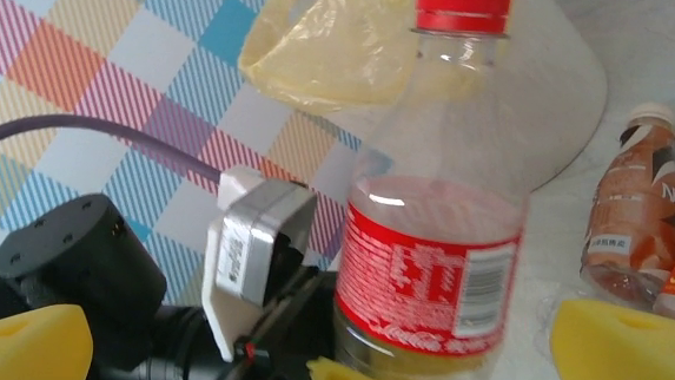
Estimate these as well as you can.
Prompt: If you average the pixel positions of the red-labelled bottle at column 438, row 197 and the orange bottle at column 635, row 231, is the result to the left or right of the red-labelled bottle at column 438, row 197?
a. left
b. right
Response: b. right

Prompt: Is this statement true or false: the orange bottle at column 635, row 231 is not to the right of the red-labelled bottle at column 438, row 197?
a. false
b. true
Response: a. false

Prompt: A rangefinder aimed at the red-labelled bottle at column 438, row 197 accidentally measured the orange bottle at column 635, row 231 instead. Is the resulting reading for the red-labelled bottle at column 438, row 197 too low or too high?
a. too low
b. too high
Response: b. too high

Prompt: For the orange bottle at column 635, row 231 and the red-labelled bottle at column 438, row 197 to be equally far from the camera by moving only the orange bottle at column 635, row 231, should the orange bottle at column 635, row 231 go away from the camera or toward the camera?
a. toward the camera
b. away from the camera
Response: a. toward the camera

